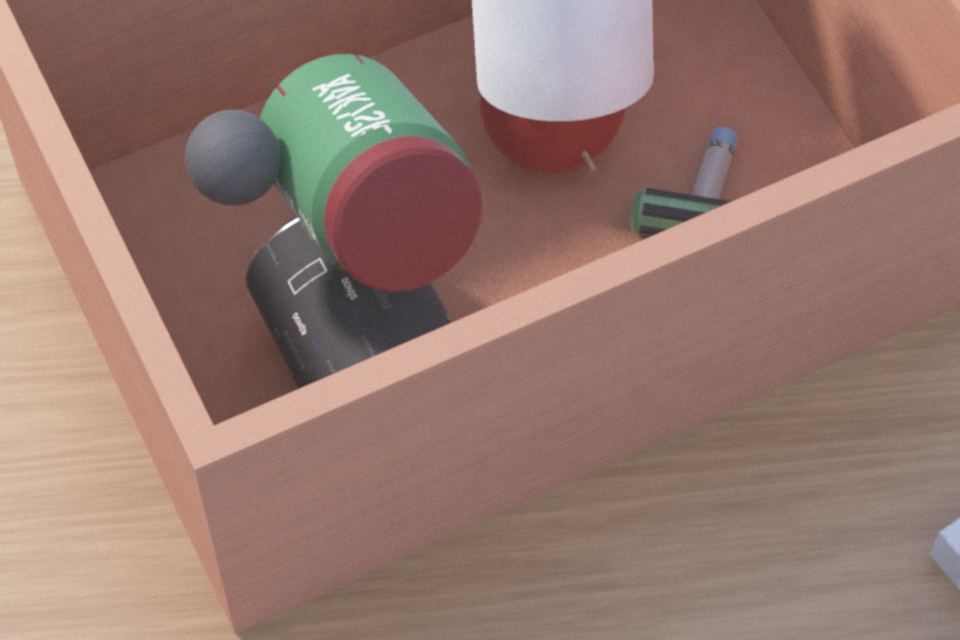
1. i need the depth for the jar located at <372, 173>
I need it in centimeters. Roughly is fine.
99 centimeters
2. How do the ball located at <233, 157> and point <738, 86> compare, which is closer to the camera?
The ball located at <233, 157>
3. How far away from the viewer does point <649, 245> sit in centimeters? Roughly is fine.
98 centimeters
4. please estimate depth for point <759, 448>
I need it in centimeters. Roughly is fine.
112 centimeters
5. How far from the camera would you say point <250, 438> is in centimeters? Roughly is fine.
94 centimeters
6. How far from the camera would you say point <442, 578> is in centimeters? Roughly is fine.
109 centimeters
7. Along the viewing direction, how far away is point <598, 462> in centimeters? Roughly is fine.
111 centimeters
